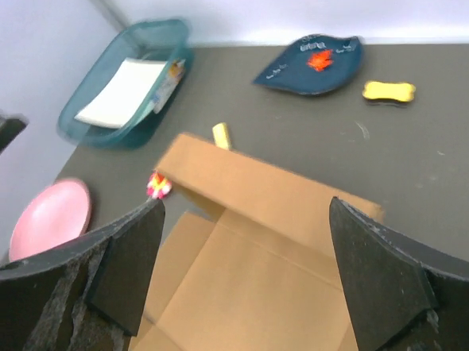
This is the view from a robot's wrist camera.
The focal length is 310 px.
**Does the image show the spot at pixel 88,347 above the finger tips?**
no

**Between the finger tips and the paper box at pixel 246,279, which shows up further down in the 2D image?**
the paper box at pixel 246,279

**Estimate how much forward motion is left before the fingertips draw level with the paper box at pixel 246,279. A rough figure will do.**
8 centimeters

